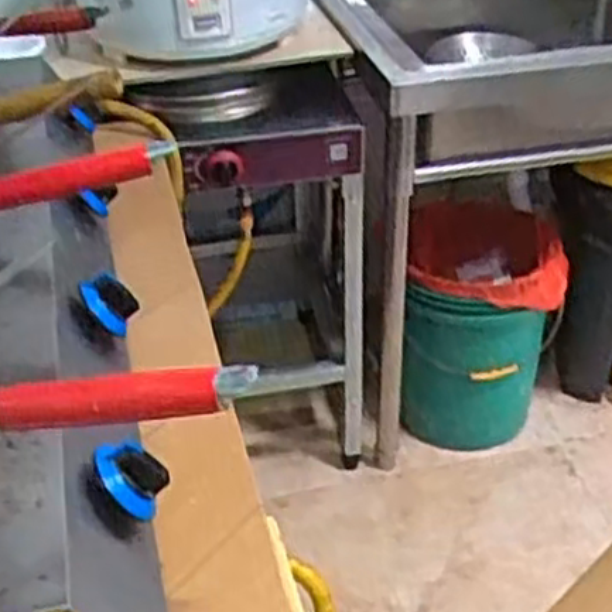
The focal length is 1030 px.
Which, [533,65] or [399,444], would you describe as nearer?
[533,65]

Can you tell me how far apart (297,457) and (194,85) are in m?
0.739

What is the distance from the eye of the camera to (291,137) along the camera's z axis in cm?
158.6

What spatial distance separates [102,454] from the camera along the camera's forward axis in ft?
2.227

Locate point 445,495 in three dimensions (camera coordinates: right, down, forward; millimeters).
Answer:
(249, 337, 1839)

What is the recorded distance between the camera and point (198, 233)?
2.101 meters

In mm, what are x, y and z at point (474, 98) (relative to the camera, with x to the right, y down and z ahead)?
(237, -292, 1450)

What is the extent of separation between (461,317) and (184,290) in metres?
0.689

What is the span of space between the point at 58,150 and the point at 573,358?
1113 millimetres

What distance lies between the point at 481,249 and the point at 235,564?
135.0cm

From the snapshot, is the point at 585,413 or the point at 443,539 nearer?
the point at 443,539

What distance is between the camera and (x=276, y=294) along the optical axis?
2.183 meters

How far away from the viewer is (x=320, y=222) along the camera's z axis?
175.0 cm

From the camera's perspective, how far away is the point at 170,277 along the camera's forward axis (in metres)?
1.222

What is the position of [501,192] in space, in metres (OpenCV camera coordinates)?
(0.359, -0.208, 1.898)

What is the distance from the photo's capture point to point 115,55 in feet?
5.156

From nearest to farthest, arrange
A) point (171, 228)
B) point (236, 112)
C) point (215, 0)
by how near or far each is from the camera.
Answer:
point (171, 228)
point (215, 0)
point (236, 112)

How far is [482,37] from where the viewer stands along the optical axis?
77.25 inches

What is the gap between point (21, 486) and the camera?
0.637m

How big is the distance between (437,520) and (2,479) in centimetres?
124.2

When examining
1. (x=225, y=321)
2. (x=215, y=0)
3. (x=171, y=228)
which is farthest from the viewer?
(x=225, y=321)

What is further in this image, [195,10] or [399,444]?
[399,444]

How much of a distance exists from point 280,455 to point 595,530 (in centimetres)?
59.8
